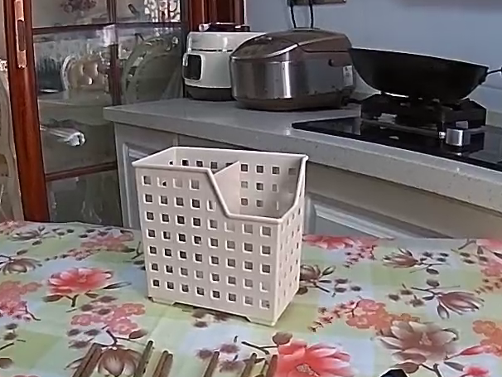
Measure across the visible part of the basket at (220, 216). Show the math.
Actual size ≈ 16.3 cm
Edges: (210, 309), (221, 149)
Apparent size = √((221 - 210)² + (309 - 149)²) = 160 px
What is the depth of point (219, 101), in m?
1.572
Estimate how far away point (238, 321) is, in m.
0.491
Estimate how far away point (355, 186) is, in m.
0.833
